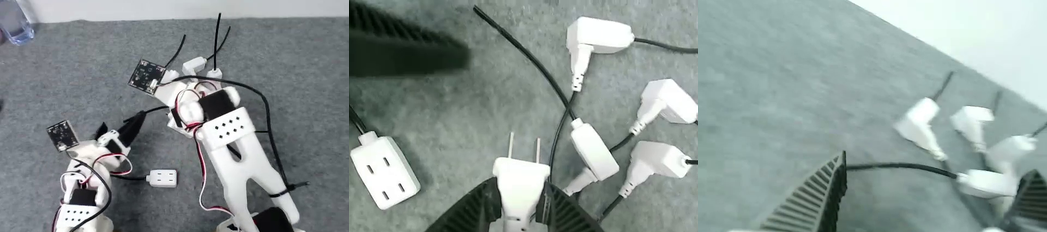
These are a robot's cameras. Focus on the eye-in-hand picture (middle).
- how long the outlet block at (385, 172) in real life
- 5.8 cm
